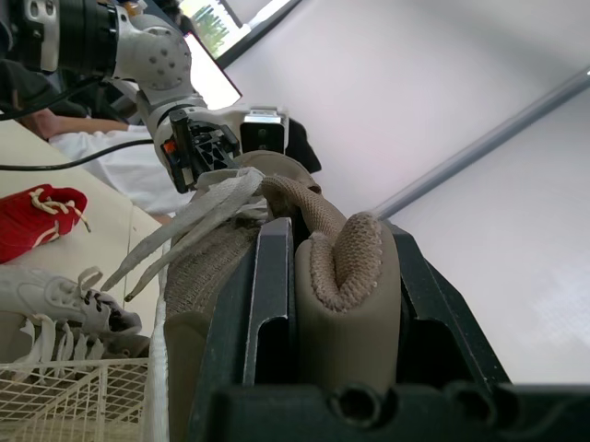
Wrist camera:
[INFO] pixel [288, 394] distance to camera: 51 mm
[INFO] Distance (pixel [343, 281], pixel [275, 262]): 14 mm
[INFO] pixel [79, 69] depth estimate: 289 mm
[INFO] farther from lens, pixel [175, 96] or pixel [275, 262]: Pixel [175, 96]
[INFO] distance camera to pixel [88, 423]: 309 mm
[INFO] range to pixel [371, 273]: 63 mm
